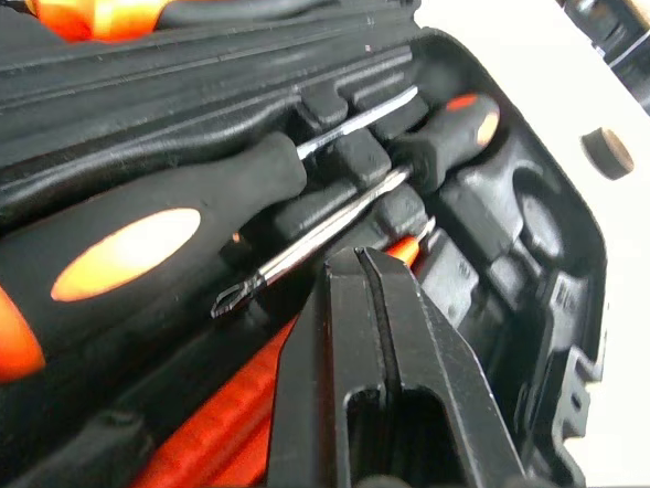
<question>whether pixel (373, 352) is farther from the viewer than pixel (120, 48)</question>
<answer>nope</answer>
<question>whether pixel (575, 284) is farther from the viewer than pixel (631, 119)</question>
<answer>nope</answer>
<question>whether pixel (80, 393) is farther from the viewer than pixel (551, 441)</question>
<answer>nope</answer>
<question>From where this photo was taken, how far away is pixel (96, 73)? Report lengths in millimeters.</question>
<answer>approximately 93 millimeters</answer>
